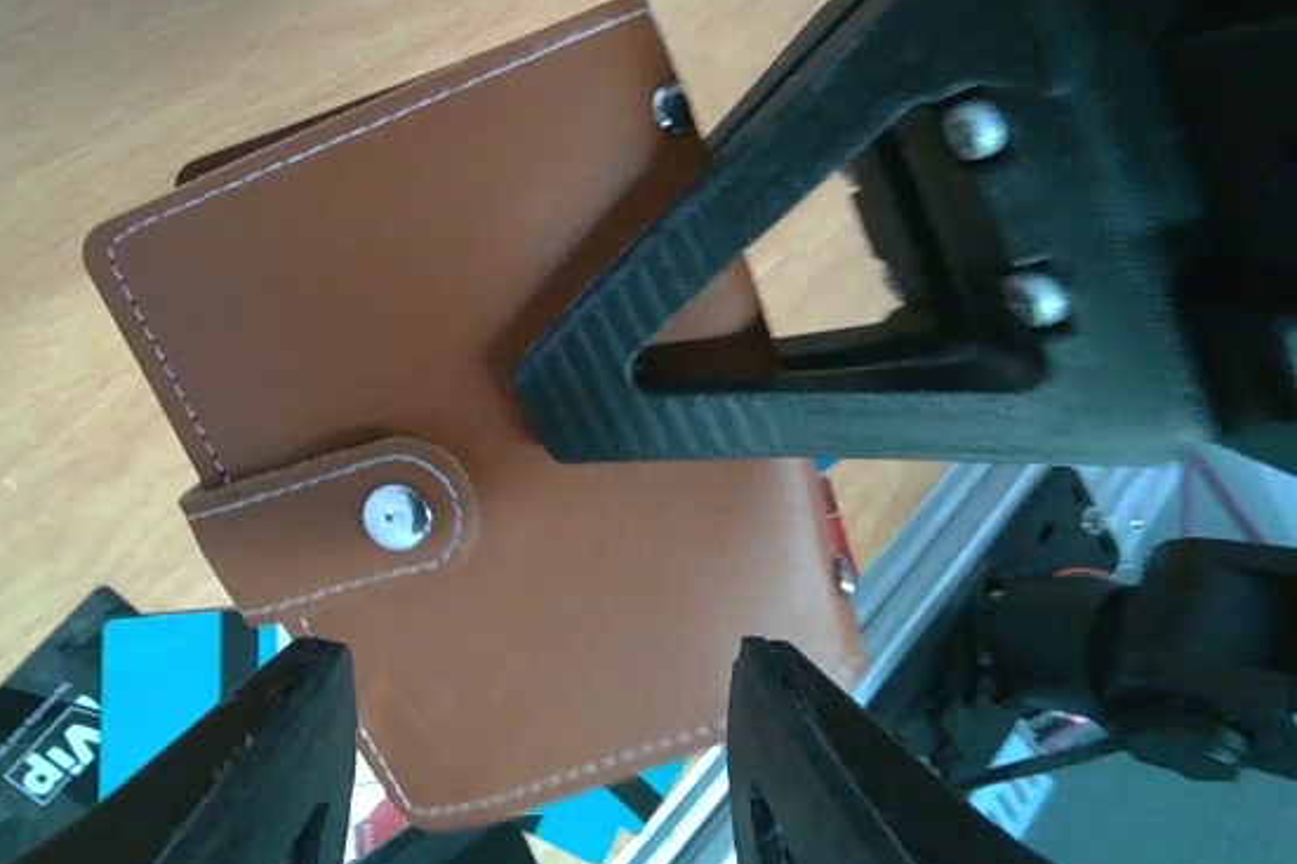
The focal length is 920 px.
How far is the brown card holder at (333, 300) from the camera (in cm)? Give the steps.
Physical size ≈ 10.5 cm
Edge pixels: (357, 105), (614, 778)
Apparent size = √((614 − 357)² + (778 − 105)²) = 720 px
Depth = focal length × physical size ÷ apparent size = 920 × 10.5 ÷ 720 = 13.4 cm
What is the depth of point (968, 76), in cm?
9.7
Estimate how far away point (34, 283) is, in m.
0.288
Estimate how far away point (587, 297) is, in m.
0.118
